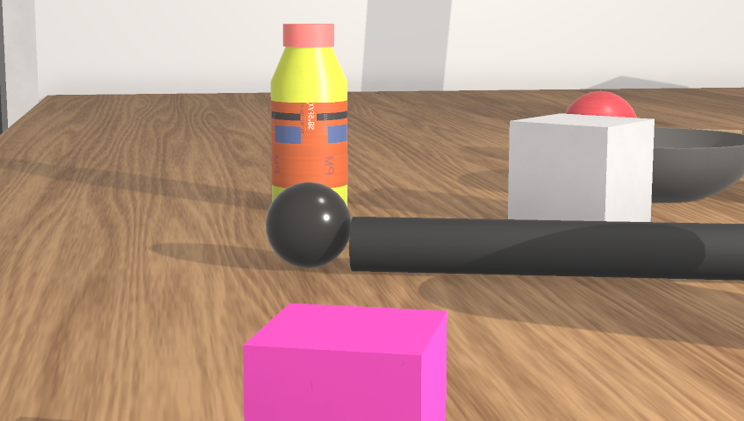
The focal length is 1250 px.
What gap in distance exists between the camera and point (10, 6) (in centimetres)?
313.2

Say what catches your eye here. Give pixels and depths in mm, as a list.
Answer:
- bottle [309,111]: 716 mm
- block [581,168]: 656 mm

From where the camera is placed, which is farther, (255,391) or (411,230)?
(411,230)

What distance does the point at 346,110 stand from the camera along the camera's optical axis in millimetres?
733

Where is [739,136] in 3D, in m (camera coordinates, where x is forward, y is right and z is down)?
(0.810, 0.238, -0.048)

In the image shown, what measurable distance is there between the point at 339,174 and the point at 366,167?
206 millimetres

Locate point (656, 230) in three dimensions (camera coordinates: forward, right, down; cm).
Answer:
(54.7, 12.5, 0.9)

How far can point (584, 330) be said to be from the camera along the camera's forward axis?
0.471m

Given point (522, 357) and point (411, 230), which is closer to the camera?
point (522, 357)

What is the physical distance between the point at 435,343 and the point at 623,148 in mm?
379

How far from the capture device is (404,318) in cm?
31.8

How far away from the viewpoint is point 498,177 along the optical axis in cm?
88.0

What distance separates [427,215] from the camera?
2.375 ft

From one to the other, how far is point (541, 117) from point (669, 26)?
3.793 feet

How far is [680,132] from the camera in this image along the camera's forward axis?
0.843 metres

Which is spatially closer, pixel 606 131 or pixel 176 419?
pixel 176 419

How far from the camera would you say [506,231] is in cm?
55.2
